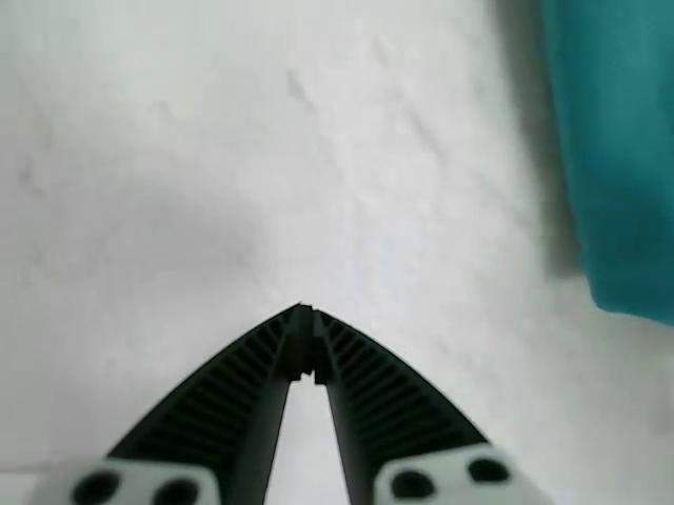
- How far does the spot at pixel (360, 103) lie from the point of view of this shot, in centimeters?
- About 14.1 centimeters from the camera.
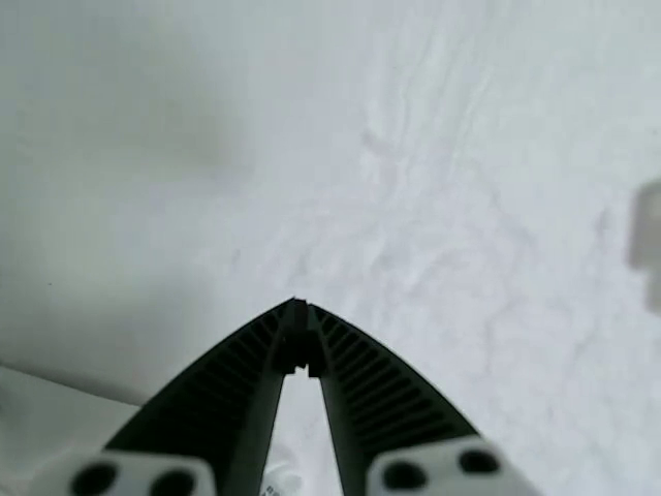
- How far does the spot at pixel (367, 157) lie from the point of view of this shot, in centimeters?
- About 15.8 centimeters from the camera.
